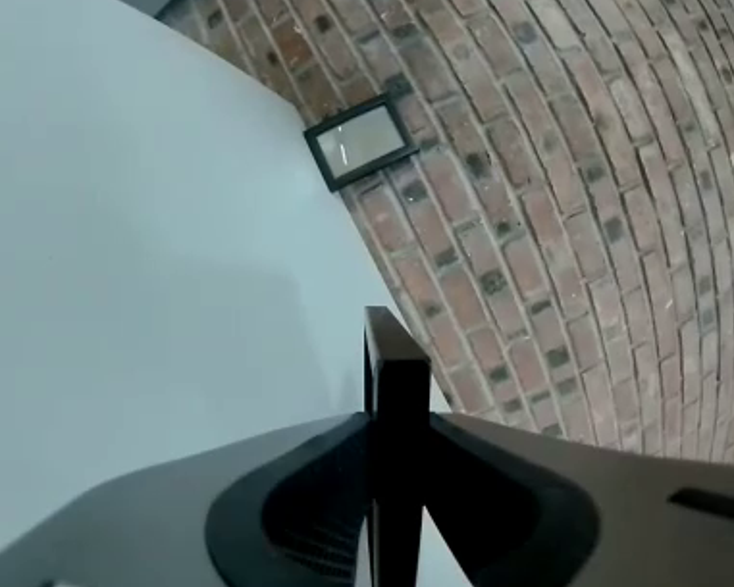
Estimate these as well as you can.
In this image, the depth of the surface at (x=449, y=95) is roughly 0.371 metres.
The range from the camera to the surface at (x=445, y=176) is 0.410 metres.
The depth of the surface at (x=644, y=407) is 0.447 metres.
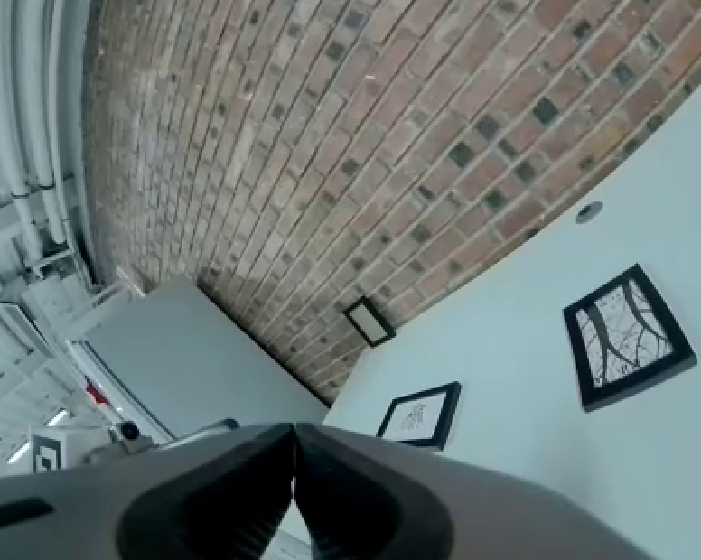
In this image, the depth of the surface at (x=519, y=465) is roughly 0.219 metres.
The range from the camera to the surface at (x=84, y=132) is 0.914 metres.
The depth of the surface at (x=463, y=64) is 0.431 metres.
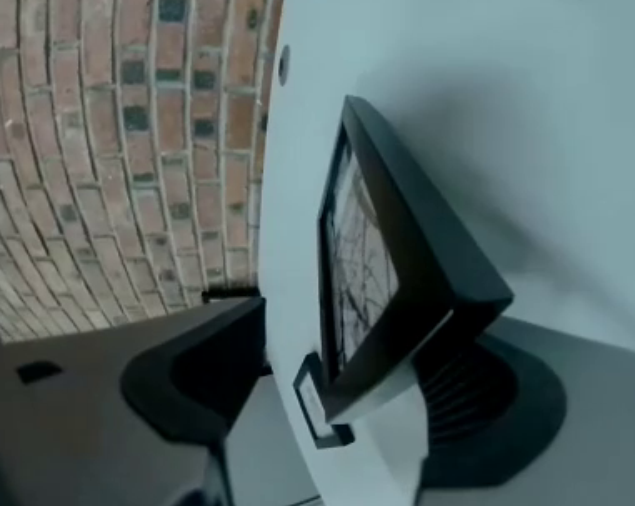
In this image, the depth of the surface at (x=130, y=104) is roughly 0.298 metres.
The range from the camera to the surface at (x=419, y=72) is 0.096 metres.
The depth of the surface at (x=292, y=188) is 0.299 metres.
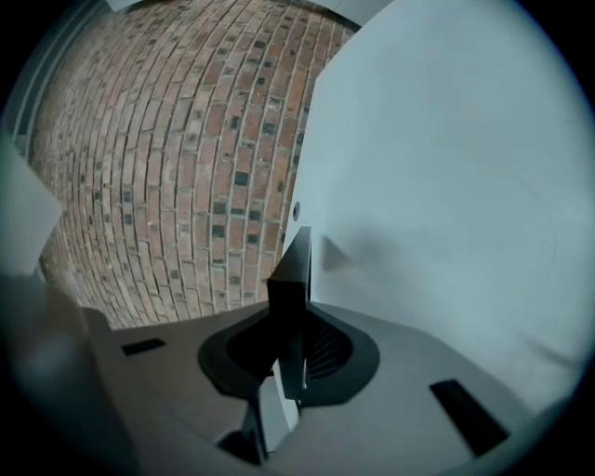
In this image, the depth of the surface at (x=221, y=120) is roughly 0.315 metres.
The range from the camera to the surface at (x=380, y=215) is 0.137 metres.
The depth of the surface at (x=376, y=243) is 0.140 metres.
